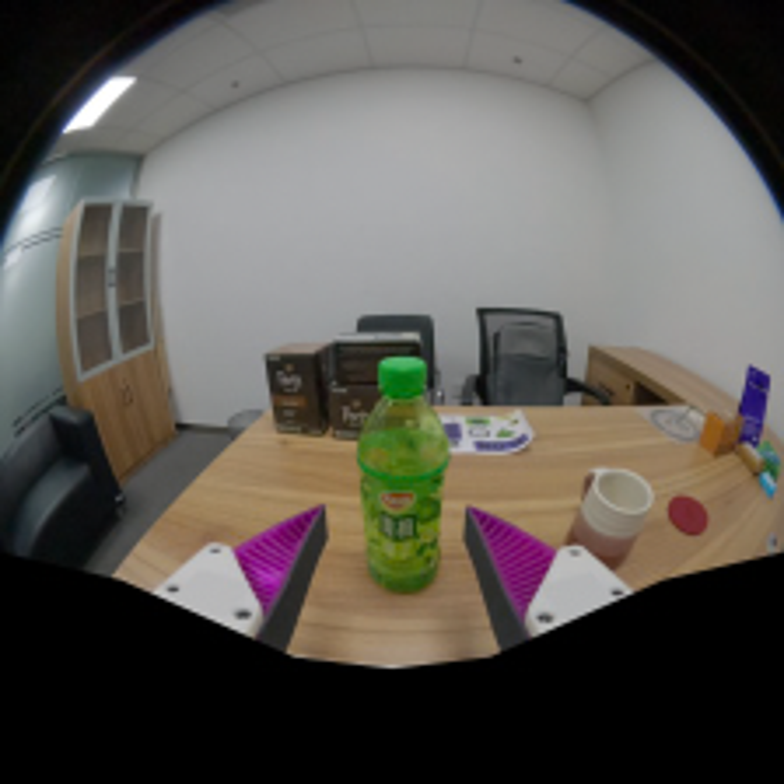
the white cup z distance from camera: 19cm.
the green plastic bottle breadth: 5cm.
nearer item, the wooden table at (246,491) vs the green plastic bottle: The green plastic bottle.
